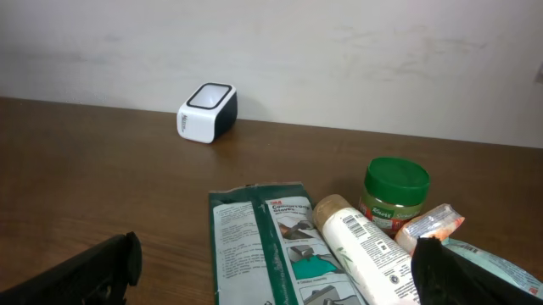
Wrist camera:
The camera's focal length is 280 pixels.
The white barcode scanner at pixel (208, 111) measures 125 mm across.
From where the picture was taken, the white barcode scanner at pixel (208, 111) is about 526 mm away.
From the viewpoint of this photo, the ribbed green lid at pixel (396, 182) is 286 mm away.
